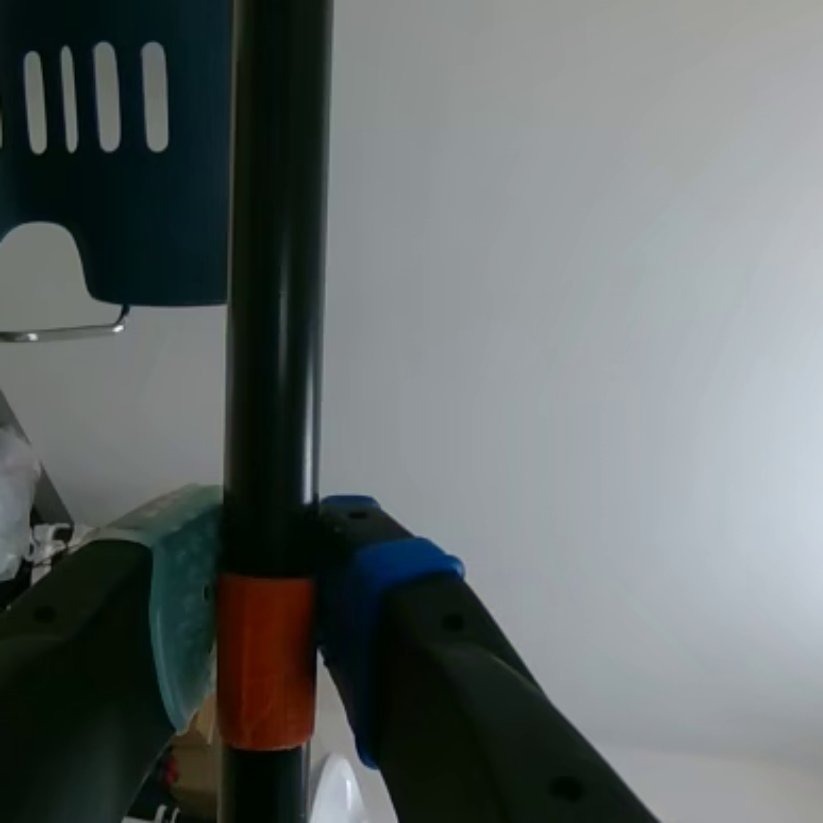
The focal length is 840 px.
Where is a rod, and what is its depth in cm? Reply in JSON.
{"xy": [277, 313], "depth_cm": 11.0}
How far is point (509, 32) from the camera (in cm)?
95.0
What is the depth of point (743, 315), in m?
1.16
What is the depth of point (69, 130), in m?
0.92
